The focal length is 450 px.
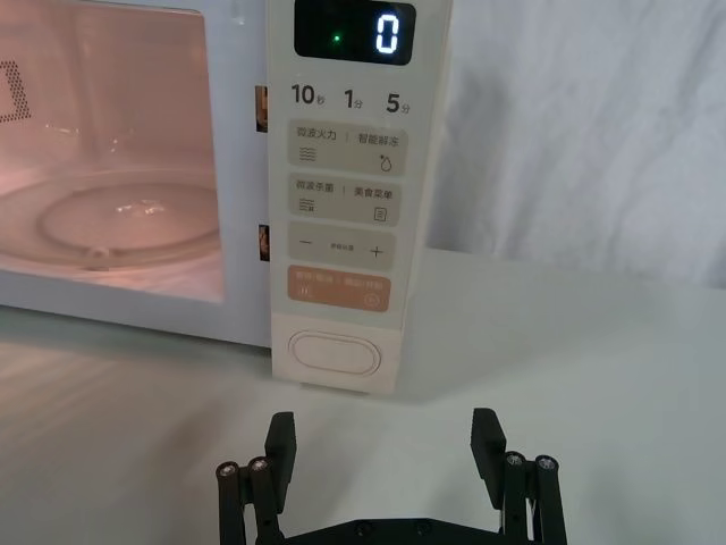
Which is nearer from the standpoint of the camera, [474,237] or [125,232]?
[125,232]

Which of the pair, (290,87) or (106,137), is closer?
(290,87)

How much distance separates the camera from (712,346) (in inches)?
15.52

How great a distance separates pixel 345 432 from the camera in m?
0.278

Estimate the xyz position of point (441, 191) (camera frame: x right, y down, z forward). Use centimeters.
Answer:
(10.5, -11.0, 58.8)

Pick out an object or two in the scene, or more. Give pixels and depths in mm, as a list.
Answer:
- button (334,353): 278 mm
- orange key (338,293): 256 mm

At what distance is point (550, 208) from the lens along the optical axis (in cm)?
57.0

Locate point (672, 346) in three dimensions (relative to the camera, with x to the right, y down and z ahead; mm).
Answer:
(273, 63, 389)

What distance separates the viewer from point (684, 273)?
0.578m

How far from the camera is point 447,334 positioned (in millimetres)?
376

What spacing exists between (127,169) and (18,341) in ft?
0.854

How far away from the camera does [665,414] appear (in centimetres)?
31.6

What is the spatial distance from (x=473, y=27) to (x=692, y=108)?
26.2 centimetres

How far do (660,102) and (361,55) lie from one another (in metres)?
0.464

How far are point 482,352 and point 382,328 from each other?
0.133 meters

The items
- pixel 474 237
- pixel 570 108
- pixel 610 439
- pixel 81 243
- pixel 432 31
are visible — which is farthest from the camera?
pixel 474 237

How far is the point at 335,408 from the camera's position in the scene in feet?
0.963

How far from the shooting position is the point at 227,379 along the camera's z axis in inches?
12.06
